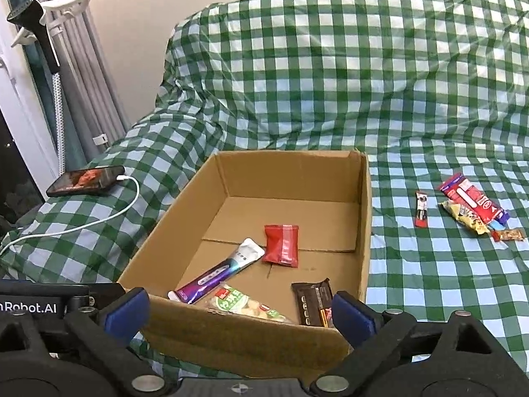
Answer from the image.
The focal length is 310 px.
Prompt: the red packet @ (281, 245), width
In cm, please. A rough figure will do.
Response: 5 centimetres or so.

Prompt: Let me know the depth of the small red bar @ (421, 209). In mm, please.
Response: Roughly 514 millimetres from the viewpoint.

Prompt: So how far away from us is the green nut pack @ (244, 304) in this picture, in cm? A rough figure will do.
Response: I'd say 38 centimetres.

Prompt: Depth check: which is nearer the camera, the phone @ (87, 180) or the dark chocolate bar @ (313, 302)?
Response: It's the dark chocolate bar.

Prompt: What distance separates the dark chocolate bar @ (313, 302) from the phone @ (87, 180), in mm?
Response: It comes to 427 millimetres.

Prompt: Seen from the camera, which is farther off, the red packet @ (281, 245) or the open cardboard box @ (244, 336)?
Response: It would be the red packet.

